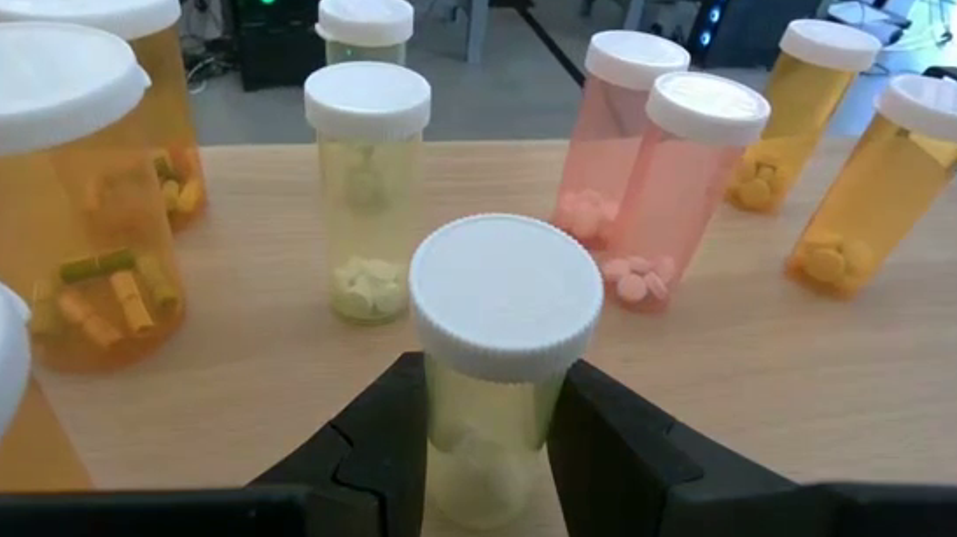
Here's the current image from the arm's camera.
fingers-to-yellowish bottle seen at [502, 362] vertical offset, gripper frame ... up: 2 centimetres
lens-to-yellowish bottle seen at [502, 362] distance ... 7 centimetres
